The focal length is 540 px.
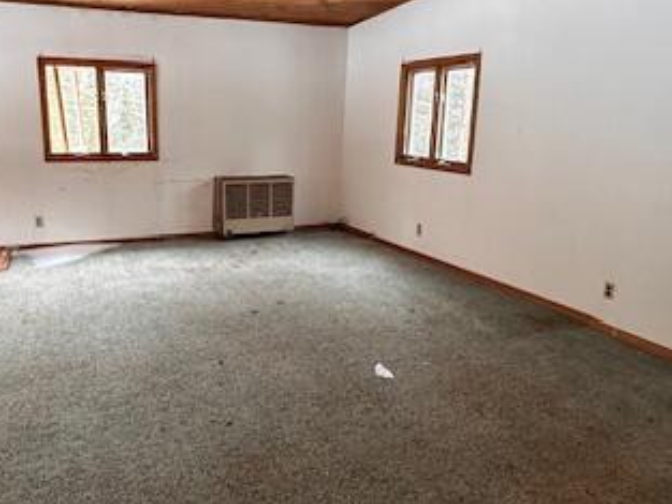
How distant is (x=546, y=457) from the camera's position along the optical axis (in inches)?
85.8

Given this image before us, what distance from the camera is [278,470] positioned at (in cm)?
200

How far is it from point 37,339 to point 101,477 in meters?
1.44

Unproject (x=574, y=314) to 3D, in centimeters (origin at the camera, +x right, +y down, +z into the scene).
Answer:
(152, 39, 366)

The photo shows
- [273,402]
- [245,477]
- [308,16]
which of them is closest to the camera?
[245,477]

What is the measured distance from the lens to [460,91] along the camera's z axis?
15.0ft

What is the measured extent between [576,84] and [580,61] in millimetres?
143

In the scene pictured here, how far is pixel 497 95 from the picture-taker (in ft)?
13.5

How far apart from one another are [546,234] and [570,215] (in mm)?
234

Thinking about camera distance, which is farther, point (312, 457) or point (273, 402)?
point (273, 402)

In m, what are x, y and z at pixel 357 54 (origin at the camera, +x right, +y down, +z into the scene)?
(0.20, -2.16, 5.89)

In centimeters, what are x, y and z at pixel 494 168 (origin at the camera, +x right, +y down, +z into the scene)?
(118, -64, 421)

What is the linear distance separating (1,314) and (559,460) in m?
3.28

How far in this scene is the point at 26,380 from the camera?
255cm

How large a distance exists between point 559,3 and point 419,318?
224cm

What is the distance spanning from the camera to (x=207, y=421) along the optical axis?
2300 mm

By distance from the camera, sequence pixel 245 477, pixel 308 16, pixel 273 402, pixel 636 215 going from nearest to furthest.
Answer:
pixel 245 477, pixel 273 402, pixel 636 215, pixel 308 16

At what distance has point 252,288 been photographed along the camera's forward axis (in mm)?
4107

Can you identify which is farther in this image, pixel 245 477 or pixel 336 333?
pixel 336 333

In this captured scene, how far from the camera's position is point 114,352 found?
9.52ft

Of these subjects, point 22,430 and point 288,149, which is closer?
point 22,430

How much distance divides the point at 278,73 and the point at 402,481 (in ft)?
15.7

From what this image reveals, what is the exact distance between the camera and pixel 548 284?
3852 mm
